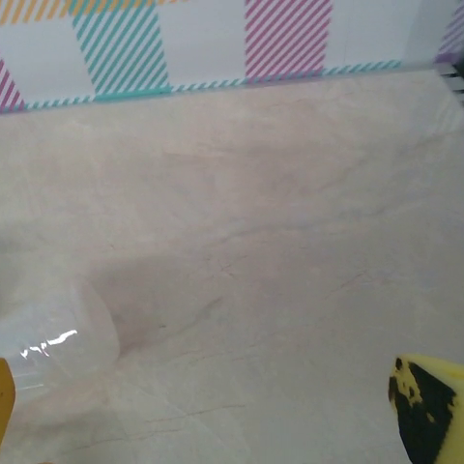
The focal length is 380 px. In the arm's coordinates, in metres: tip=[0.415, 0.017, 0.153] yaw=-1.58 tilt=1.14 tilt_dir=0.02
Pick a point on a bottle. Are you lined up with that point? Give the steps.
Bottle: pixel (57, 338)
Spot straight below the gripper: (221, 463)
Offset right in the image ≈ -0.081 m
Offset up in the image ≈ 0.051 m
Image right, in the arm's axes = (cos(yaw), sin(yaw)) = (cos(-1.58), sin(-1.58)) = (-0.009, -1.000)
Image up, in the arm's axes = (-sin(yaw), cos(yaw)) = (1.000, -0.009)
Move = offset right × image right + offset up × image up = -0.081 × (-0.009, -1.000) + 0.051 × (1.000, -0.009) = (0.052, 0.081) m
New position = tip + move = (0.415, 0.017) + (0.052, 0.081) = (0.467, 0.098) m
Distance to move = √(0.052² + 0.081²) = 0.096 m
Lined up (within 0.02 m)? 0.096 ≥ 0.02, so no
